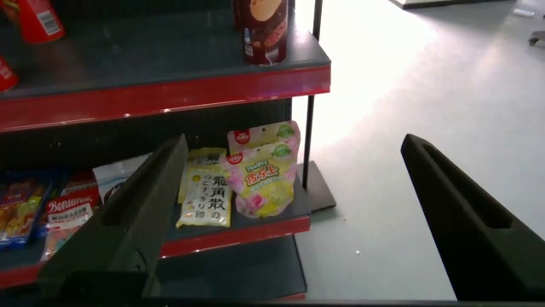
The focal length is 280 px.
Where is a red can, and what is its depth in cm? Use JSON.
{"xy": [38, 17], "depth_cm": 46.7}
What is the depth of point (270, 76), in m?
0.404
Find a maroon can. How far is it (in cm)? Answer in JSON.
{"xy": [265, 31], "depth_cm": 37.2}
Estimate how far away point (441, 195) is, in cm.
9.7
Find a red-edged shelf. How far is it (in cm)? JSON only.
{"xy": [170, 94], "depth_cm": 38.9}
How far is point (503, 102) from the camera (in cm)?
216.3
